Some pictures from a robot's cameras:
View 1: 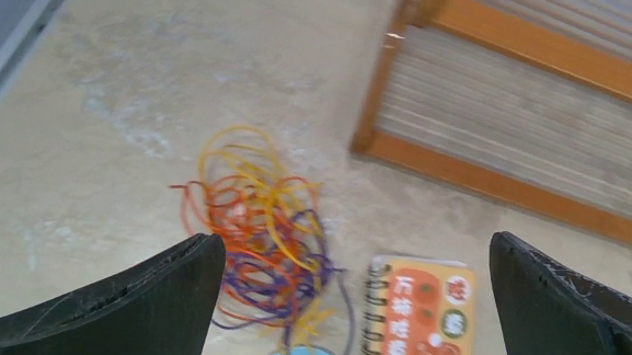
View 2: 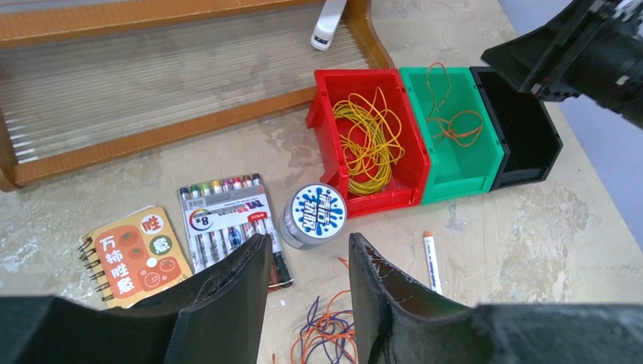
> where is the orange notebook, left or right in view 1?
right
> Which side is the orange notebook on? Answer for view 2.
left
